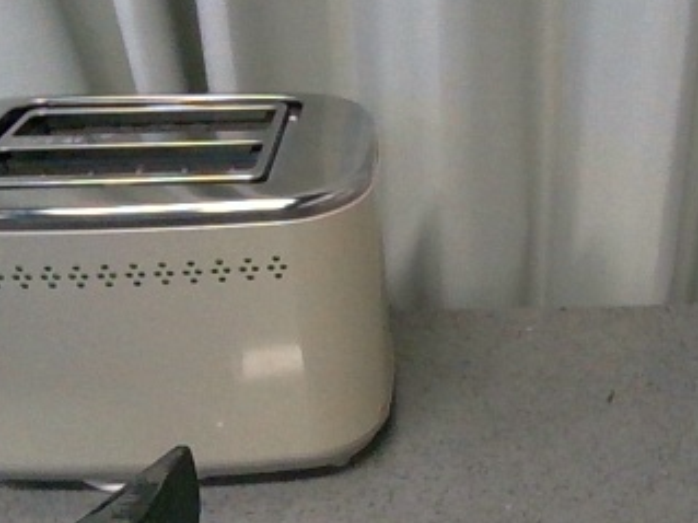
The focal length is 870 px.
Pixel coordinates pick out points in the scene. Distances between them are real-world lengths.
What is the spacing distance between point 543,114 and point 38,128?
0.329 metres

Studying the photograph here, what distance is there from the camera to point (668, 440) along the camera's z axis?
0.500 meters

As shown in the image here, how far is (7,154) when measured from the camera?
47.7 centimetres

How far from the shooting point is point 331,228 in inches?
16.64

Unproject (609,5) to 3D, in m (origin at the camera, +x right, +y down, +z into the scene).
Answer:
(0.169, -0.167, 0.552)

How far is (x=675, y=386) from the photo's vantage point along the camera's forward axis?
0.547 meters

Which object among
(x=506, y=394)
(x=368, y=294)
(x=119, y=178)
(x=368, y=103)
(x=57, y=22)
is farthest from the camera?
(x=368, y=103)

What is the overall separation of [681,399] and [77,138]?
389 millimetres

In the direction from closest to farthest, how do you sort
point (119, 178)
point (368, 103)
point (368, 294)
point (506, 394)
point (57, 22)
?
point (119, 178), point (368, 294), point (506, 394), point (57, 22), point (368, 103)

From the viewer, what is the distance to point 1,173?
18.11 inches

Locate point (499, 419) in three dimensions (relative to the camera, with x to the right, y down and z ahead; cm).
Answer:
(9.4, 9.8, 53.4)

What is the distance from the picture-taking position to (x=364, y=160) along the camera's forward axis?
0.449 m

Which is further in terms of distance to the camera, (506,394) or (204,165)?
(506,394)

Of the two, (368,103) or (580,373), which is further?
(368,103)

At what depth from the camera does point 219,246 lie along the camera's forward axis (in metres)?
0.420

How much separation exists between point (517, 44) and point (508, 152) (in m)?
0.078

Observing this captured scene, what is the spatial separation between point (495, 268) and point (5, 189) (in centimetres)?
35.8

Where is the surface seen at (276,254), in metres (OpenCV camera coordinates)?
(-0.033, -0.003, 0.422)

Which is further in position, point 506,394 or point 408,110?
point 408,110

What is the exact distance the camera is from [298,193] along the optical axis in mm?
416

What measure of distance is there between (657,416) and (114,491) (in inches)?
12.74

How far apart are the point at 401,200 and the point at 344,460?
0.220 metres

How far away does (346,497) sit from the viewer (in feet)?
1.597
